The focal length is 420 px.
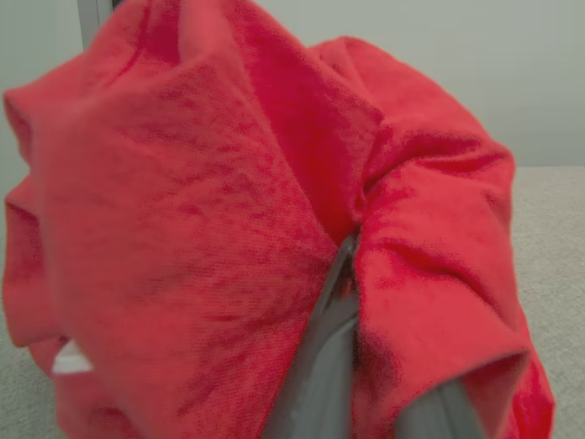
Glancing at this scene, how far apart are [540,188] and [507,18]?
0.43 m

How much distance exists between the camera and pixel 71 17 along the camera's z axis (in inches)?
19.04

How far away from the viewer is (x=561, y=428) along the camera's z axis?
160mm

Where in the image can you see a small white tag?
(70, 360)

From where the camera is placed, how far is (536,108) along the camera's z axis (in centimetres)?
77.2

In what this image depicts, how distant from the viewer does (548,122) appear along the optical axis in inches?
31.75

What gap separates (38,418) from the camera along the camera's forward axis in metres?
0.18

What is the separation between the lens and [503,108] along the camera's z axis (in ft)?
2.44

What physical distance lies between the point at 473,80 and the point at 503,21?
0.342ft

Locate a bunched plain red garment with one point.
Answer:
[194,204]

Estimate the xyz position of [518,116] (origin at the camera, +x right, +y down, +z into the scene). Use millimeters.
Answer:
(455, -212, 771)

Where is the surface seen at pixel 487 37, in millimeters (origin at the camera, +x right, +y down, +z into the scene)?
(325, -310, 648)

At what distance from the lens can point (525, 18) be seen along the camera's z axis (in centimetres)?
65.1

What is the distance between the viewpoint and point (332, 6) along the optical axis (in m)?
0.55

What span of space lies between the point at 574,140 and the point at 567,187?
64.4 cm
